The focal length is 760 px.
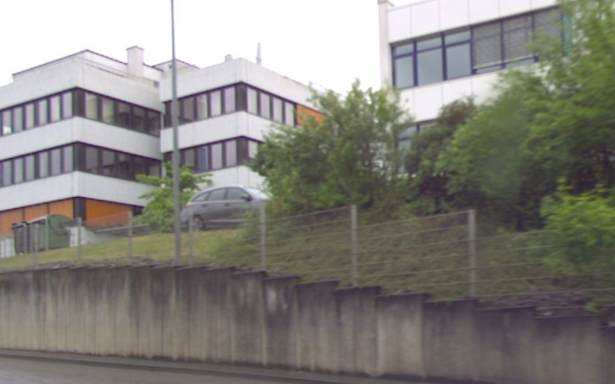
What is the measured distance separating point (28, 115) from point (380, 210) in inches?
1619

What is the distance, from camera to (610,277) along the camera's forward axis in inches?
365

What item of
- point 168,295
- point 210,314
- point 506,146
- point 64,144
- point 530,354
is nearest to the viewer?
point 530,354

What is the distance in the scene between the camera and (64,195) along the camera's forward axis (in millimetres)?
47948

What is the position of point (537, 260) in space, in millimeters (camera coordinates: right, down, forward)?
(3574, 1010, 11390)

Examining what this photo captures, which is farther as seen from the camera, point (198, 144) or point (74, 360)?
point (198, 144)

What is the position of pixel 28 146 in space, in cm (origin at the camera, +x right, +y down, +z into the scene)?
(-1676, -251, 5075)

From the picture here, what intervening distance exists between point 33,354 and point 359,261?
1121cm

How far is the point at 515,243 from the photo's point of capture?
12085mm

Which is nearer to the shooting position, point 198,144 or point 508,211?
point 508,211

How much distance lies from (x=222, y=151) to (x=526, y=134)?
3642cm

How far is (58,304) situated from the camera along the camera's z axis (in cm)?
2046

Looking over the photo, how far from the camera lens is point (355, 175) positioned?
17240 mm

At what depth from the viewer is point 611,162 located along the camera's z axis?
43.1ft

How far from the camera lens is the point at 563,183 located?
1162 cm

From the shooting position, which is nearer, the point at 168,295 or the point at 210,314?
the point at 210,314

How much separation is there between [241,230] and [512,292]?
8556mm

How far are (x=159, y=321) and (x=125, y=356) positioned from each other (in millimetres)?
1698

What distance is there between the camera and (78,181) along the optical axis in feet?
157

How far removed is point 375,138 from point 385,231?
2.72 metres

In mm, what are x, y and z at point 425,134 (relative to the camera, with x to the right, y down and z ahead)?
(2341, -1110, 15042)

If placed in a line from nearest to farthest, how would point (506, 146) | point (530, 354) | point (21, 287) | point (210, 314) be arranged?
point (530, 354) → point (506, 146) → point (210, 314) → point (21, 287)

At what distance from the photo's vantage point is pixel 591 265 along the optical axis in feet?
30.0
